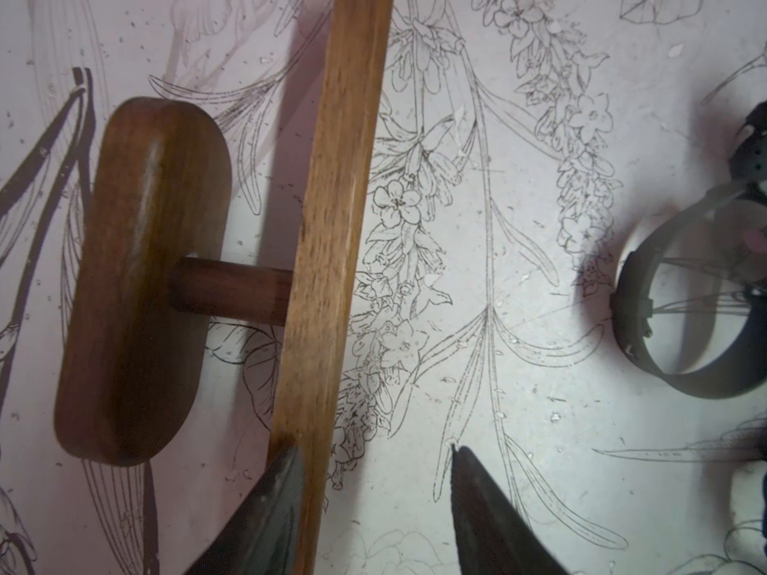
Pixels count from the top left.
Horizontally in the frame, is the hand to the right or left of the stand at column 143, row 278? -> right
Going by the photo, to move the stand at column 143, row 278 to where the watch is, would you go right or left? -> right
